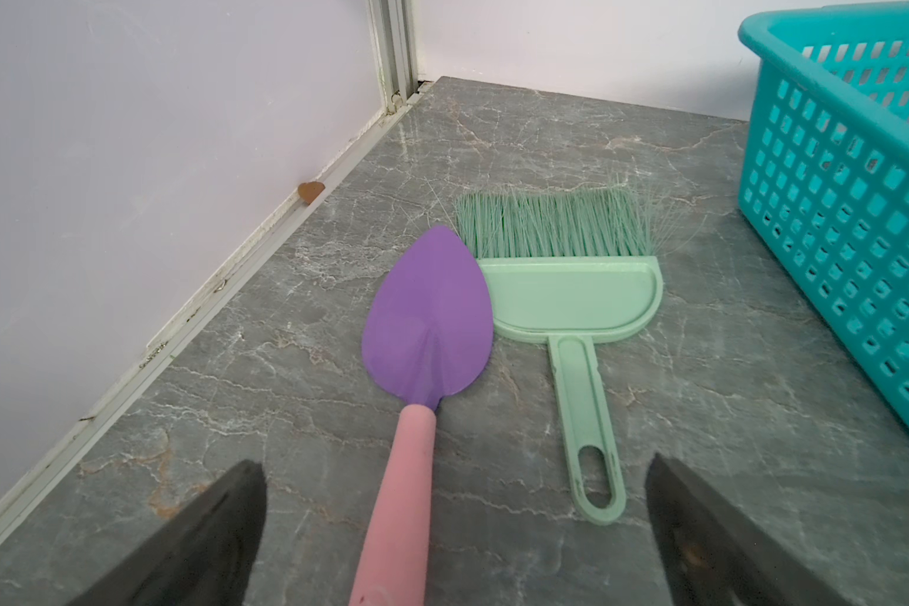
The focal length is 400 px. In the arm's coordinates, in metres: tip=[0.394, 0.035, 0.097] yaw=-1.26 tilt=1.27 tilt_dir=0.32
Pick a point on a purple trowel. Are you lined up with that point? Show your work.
Purple trowel: at (429, 314)
Where the gripper would land if it went straight down: (454, 564)
Offset right in the image ~ -0.013 m
Offset up in the image ~ 0.108 m
Image right, in the arm's axes = (cos(yaw), sin(yaw)) = (cos(-1.26), sin(-1.26)) = (0.306, -0.952)
Image up, in the arm's axes = (-sin(yaw), cos(yaw)) = (0.952, 0.306)
Move = offset right * image right + offset up * image up = -0.013 * (0.306, -0.952) + 0.108 * (0.952, 0.306) = (0.099, 0.045) m
New position = tip + move = (0.394, 0.035) + (0.099, 0.045) = (0.493, 0.080) m
Distance to move = sqrt(0.099**2 + 0.045**2) = 0.109 m
Lined up (within 0.02 m)? 0.109 >= 0.02, so no
